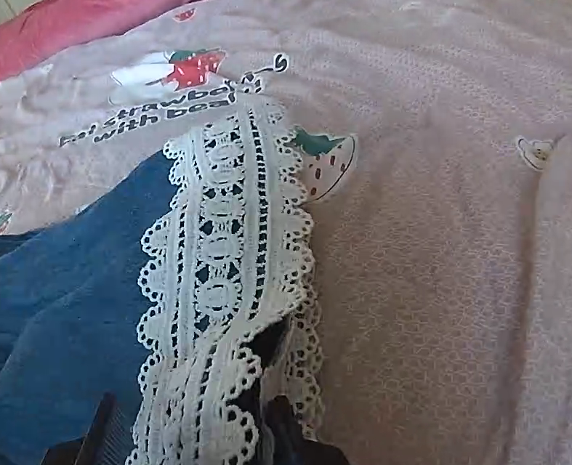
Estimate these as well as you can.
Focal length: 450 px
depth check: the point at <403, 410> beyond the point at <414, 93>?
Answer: no
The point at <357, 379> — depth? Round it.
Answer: approx. 6 inches
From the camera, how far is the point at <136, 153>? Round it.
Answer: approx. 14 inches
